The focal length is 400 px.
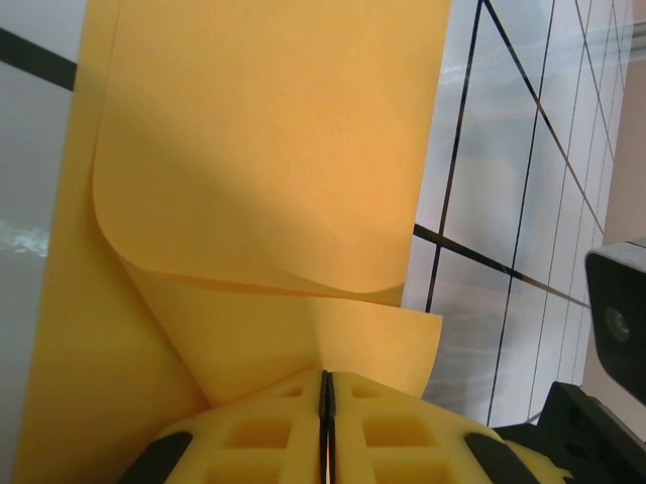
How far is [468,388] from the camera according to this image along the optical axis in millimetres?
188

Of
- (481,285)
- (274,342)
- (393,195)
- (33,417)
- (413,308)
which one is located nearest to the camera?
(33,417)

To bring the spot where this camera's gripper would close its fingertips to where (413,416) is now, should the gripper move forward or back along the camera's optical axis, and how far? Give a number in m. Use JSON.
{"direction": "back", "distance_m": 0.024}

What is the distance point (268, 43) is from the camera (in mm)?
78

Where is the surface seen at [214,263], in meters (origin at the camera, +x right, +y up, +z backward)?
(-0.020, -0.004, -0.074)

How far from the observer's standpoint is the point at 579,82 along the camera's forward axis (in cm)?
31.6

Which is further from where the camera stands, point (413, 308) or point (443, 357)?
point (443, 357)

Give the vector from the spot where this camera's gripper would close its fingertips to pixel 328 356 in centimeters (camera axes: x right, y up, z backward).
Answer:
(0.0, 0.6, -0.5)

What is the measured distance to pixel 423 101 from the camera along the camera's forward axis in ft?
0.413

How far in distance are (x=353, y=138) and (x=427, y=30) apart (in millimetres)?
53

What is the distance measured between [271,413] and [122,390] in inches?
0.98

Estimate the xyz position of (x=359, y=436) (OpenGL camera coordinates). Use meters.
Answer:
(0.006, -0.031, -0.063)

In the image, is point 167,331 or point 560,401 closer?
point 167,331

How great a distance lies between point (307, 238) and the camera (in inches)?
3.64

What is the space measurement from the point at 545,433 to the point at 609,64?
1.487 ft

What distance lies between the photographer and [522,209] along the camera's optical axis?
226mm

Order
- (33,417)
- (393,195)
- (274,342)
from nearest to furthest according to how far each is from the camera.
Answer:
(33,417) < (274,342) < (393,195)

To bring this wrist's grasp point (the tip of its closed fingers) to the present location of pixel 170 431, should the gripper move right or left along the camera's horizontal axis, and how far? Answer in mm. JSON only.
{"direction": "left", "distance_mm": 26}

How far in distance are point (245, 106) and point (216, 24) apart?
0.047 ft

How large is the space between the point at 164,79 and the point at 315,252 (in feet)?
0.160

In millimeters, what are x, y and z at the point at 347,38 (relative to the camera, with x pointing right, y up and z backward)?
(6, 50, -96)

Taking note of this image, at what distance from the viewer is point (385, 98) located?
0.359 feet

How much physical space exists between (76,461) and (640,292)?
0.417 feet

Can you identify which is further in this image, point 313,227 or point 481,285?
point 481,285

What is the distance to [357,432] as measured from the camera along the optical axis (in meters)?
0.064

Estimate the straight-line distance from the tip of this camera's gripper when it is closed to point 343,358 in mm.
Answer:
12

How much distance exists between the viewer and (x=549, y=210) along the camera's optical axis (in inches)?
10.94
